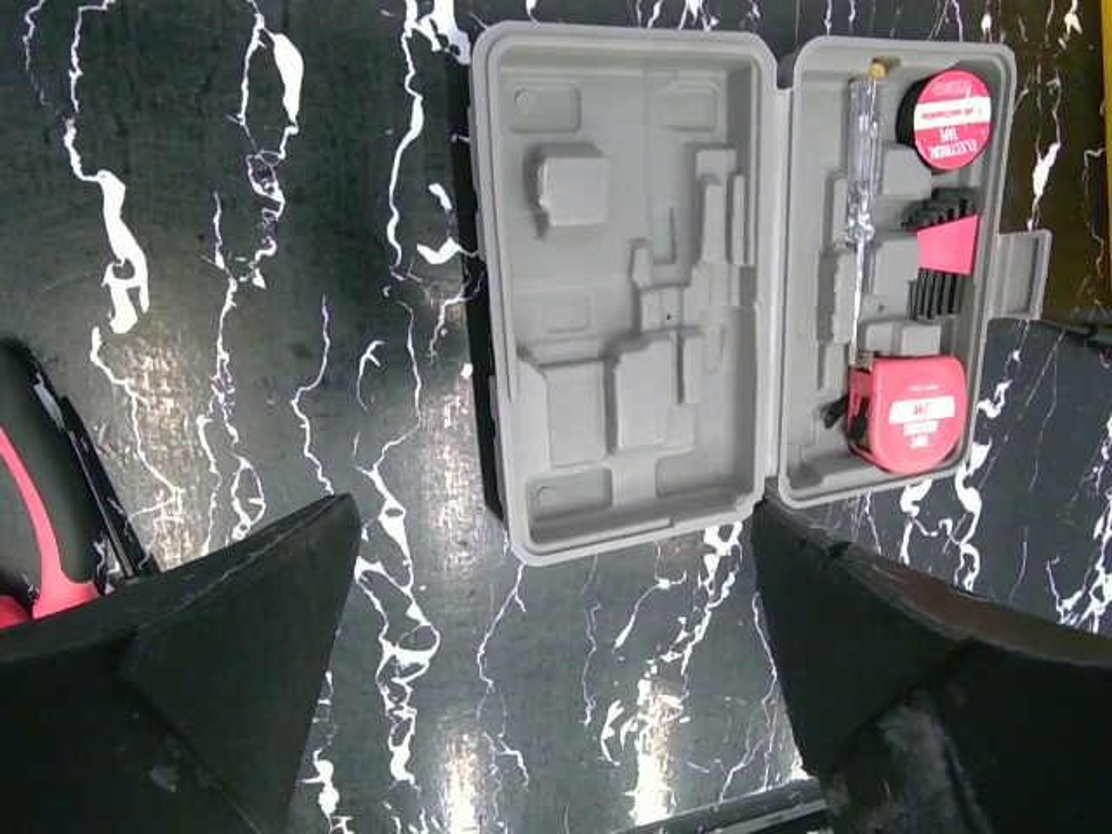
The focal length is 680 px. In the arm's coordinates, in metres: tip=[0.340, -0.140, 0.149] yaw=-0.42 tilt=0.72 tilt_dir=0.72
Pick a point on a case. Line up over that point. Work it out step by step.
Case: at (662, 186)
Where the gripper would land: (435, 398)
Error right in the image ≈ 0.093 m
Error up in the image ≈ 0.086 m
Image right, in the arm's axes = (cos(yaw), sin(yaw)) = (cos(-0.42), sin(-0.42)) = (0.913, -0.408)
Image up, in the arm's axes = (-sin(yaw), cos(yaw)) = (0.408, 0.913)
Move = error right × image right + error up × image up = 0.093 × (0.913, -0.408) + 0.086 × (0.408, 0.913) = (0.120, 0.041) m
Goal = tip + move = (0.340, -0.140) + (0.120, 0.041) = (0.460, -0.099) m
Length of the move = √(0.120² + 0.041²) = 0.127 m
Already lined up (within 0.02 m)? 0.127 ≥ 0.02, so no
